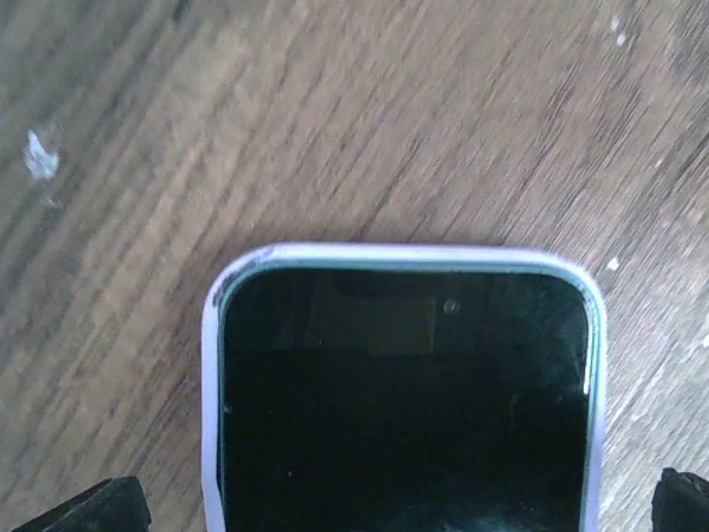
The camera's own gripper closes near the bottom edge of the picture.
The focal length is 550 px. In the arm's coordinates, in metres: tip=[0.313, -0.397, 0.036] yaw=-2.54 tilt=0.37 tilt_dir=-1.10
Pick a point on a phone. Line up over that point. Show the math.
Phone: pixel (405, 395)
Going straight down, the gripper lands at: (396, 483)
Offset right in the picture ≈ 0.002 m
Offset up in the picture ≈ 0.018 m
Picture right, in the arm's axes = (cos(yaw), sin(yaw)) = (cos(-2.54), sin(-2.54)) = (-0.824, -0.566)
Picture up, in the arm's axes = (-sin(yaw), cos(yaw)) = (0.566, -0.824)
Move = offset right · picture right + offset up · picture up = 0.002 · (-0.824, -0.566) + 0.018 · (0.566, -0.824) = (0.009, -0.016) m
Target = tip + move = (0.313, -0.397) + (0.009, -0.016) = (0.322, -0.413) m
Distance to move = √(0.009² + (-0.016)²) = 0.018 m
Lined up before the move (within 0.02 m)? 0.018 < 0.02, so yes
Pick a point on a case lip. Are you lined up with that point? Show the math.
Case lip: pixel (370, 256)
Going straight down, the gripper lands at: (396, 483)
Offset right in the picture ≈ -0.005 m
Offset up in the picture ≈ 0.044 m
Picture right, in the arm's axes = (cos(yaw), sin(yaw)) = (cos(-2.54), sin(-2.54)) = (-0.824, -0.566)
Picture up, in the arm's axes = (-sin(yaw), cos(yaw)) = (0.566, -0.824)
Move = offset right · picture right + offset up · picture up = -0.005 · (-0.824, -0.566) + 0.044 · (0.566, -0.824) = (0.029, -0.033) m
Target = tip + move = (0.313, -0.397) + (0.029, -0.033) = (0.342, -0.430) m
Distance to move = √(0.029² + (-0.033)²) = 0.044 m
Lined up (within 0.02 m)? 0.044 ≥ 0.02, so no
